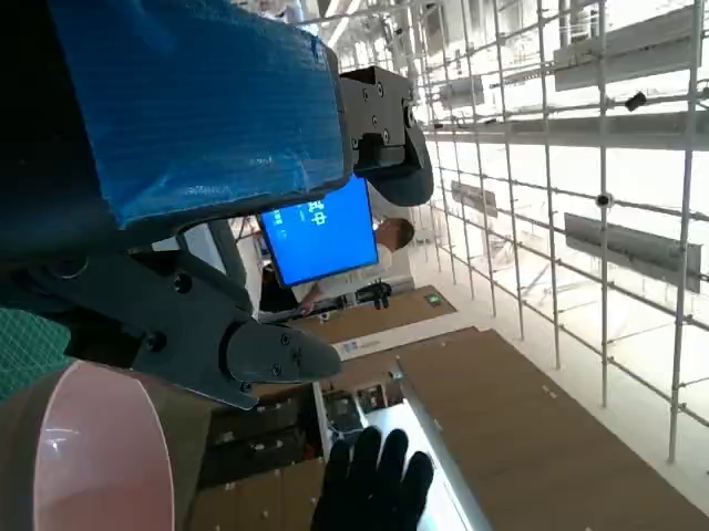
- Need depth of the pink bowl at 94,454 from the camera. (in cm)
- 29.7 cm
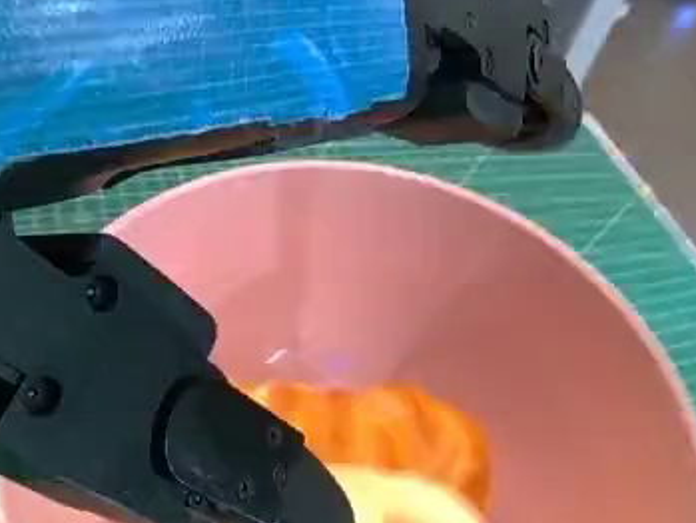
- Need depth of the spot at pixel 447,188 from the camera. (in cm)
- 26.8 cm
